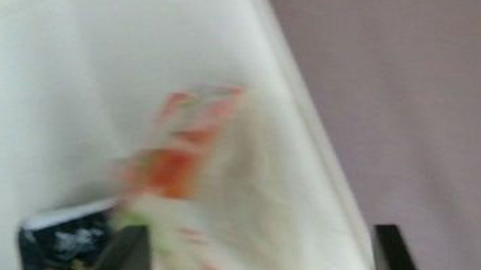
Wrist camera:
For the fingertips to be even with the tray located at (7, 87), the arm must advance 5.3 inches.
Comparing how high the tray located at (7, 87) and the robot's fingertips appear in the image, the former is higher.
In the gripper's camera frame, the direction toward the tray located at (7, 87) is up.
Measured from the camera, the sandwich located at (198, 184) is 10.1 inches away.
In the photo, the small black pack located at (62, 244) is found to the left of the gripper.
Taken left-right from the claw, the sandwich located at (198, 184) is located 1.5 inches left.
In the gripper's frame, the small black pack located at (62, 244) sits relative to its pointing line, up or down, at 1.8 inches down.
